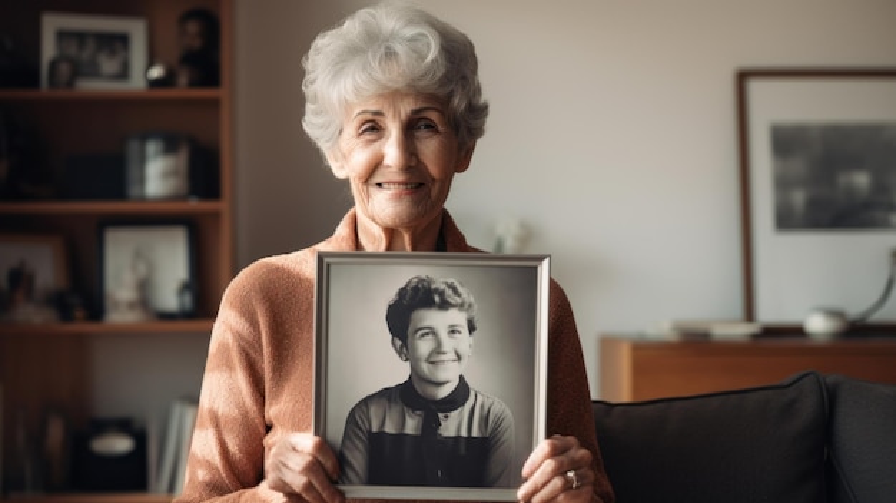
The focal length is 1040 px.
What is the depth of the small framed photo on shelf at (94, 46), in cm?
337.5
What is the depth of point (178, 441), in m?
3.29
